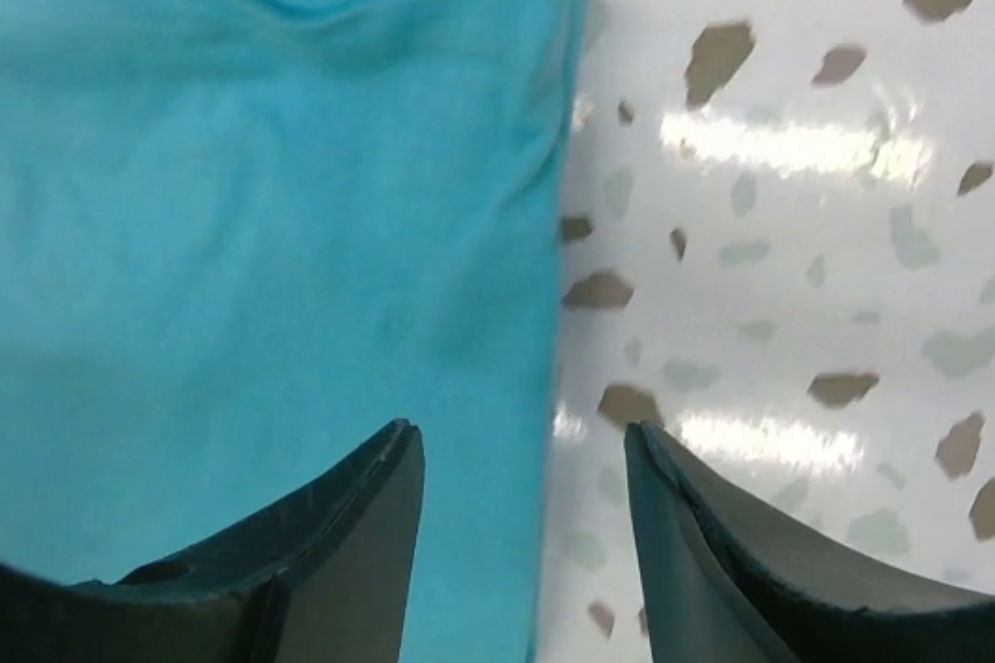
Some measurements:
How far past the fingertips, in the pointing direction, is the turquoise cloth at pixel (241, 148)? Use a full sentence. Depth-wise, along the approach, the turquoise cloth lies in front of the fingers by 9.1 cm.
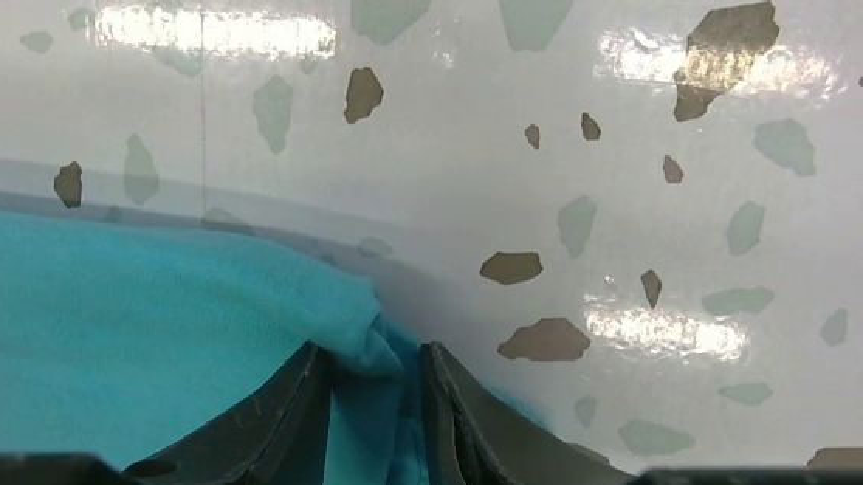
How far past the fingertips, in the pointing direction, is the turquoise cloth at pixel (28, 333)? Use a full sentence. Depth-wise, along the approach, the turquoise cloth lies in front of the fingers by 1.1 cm.
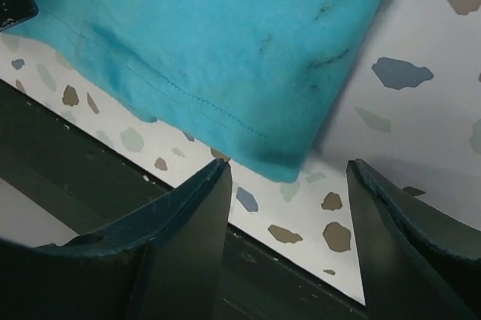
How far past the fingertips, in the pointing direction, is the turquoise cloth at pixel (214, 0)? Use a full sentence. Depth-wise, along the approach, the turquoise cloth lies in front of the fingers by 4.5 cm.
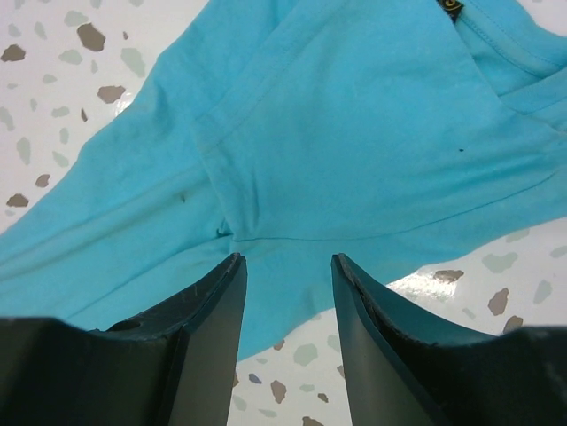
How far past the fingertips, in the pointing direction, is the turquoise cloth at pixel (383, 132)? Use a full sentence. Depth-wise, along the approach, the turquoise cloth lies in front of the fingers by 10.5 cm.
